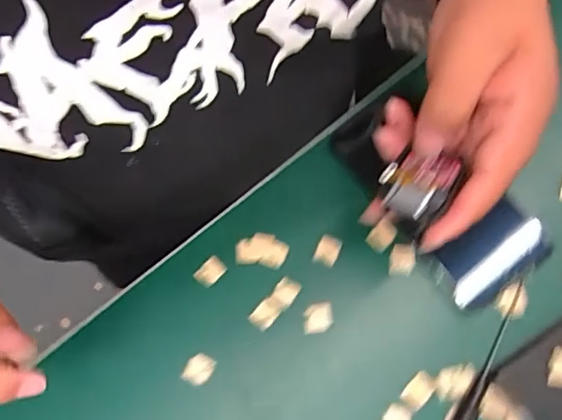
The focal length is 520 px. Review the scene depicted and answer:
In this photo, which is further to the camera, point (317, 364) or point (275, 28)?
point (317, 364)

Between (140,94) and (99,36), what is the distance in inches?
1.76

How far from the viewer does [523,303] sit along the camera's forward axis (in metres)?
0.361

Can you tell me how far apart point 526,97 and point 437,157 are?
51 mm

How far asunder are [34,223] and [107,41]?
299 millimetres

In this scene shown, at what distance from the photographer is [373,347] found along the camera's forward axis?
387 mm

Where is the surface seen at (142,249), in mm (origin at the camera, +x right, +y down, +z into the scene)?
(-134, 38, 508)

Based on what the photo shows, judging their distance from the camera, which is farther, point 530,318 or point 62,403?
point 62,403

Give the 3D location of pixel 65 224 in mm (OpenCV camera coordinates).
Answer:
(-198, 13, 480)

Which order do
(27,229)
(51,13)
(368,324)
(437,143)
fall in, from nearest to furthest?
(51,13) → (437,143) → (368,324) → (27,229)

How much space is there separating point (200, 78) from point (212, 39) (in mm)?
23

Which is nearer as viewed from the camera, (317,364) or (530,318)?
(530,318)

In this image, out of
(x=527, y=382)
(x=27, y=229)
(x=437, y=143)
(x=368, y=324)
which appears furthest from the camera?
(x=27, y=229)

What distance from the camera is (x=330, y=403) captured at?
1.287 ft

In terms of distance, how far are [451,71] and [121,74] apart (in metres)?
0.164

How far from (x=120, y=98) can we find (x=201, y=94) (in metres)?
0.046

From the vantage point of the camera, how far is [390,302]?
389 millimetres

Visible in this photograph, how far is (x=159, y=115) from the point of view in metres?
0.302

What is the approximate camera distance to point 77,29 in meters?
0.235

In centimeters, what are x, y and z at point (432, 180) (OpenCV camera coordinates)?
(8.0, -1.6, 27.4)

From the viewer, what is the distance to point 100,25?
23.8 cm

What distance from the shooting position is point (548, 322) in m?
0.355

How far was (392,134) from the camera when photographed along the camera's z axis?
11.39 inches
